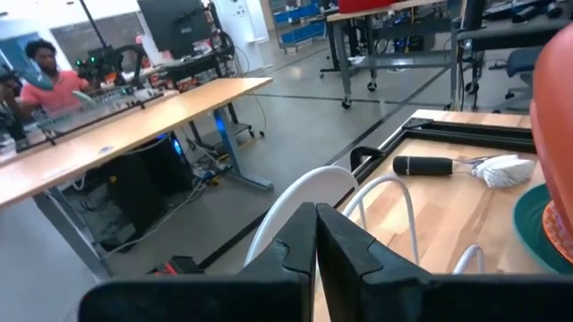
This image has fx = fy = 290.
Find the offset of the orange-patterned plate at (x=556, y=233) from the fingertip point, expressed in the gripper frame. I need it in cm.

32.6 to the right, then 15.0 down, then 21.5 forward

